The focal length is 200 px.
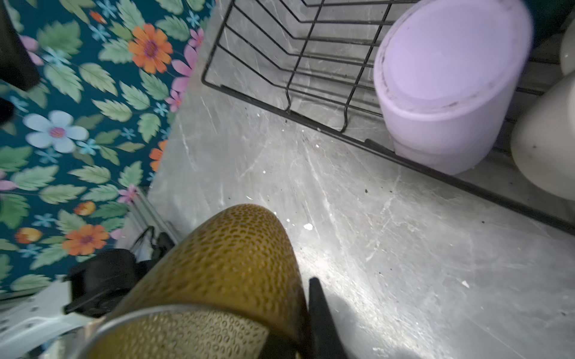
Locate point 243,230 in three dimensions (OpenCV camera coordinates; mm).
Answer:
(-24, 23, 85)

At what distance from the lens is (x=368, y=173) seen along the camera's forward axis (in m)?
0.256

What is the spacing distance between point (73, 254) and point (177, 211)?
1.201 feet

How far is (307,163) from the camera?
0.997 ft

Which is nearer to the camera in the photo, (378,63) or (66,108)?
(378,63)

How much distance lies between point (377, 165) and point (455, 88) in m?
0.166

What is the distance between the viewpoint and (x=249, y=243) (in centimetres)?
7.9

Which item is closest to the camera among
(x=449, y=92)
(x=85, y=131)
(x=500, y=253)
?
(x=449, y=92)

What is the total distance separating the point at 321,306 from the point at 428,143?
0.102 metres

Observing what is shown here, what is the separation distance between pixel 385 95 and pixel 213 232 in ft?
0.341

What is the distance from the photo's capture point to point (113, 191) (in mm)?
566

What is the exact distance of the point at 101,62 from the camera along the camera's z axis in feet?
1.523

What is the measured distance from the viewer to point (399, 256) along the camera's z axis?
22.5 centimetres

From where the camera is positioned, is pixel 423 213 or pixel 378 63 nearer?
pixel 378 63

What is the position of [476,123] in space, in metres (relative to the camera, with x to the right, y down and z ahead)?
(0.085, -0.023, 0.098)

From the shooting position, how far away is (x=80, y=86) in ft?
1.486

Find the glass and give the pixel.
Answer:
[224,273]

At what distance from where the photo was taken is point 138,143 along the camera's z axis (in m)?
0.571
